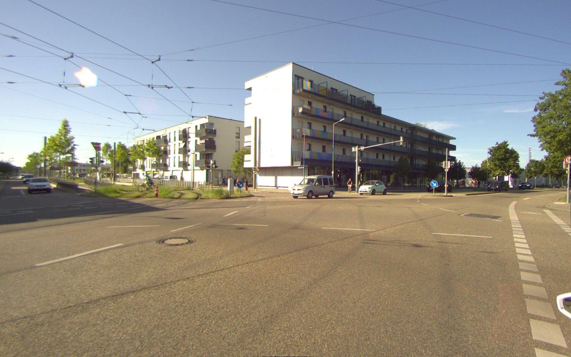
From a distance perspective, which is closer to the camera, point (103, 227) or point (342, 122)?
point (103, 227)

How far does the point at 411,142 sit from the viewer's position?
220ft

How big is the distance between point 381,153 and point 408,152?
7.58m

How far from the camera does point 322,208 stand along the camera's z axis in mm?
12301

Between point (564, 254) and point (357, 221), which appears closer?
point (564, 254)

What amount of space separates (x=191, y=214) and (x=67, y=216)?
4.61 m

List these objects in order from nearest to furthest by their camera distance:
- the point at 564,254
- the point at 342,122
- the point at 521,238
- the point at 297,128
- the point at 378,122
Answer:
the point at 564,254 < the point at 521,238 < the point at 297,128 < the point at 342,122 < the point at 378,122

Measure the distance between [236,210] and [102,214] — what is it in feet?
16.8

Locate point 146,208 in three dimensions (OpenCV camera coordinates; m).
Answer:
(-6.66, 1.26, 13.81)

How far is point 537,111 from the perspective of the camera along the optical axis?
109 feet

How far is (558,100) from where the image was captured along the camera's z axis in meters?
29.3

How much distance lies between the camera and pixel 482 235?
7.67m

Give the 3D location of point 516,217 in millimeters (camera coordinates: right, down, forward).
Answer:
(8653, 1334, 11081)

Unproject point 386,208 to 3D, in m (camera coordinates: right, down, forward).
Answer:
(4.29, 1.17, 12.66)

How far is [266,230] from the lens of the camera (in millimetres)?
7592

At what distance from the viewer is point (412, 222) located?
31.0 ft

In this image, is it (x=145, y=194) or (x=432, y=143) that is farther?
(x=432, y=143)

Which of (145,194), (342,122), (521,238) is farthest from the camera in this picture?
(342,122)

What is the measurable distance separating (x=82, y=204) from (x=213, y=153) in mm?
44522

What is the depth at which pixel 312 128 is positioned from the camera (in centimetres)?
4207

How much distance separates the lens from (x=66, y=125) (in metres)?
42.3

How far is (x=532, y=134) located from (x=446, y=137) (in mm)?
49424

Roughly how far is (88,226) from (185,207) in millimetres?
5305
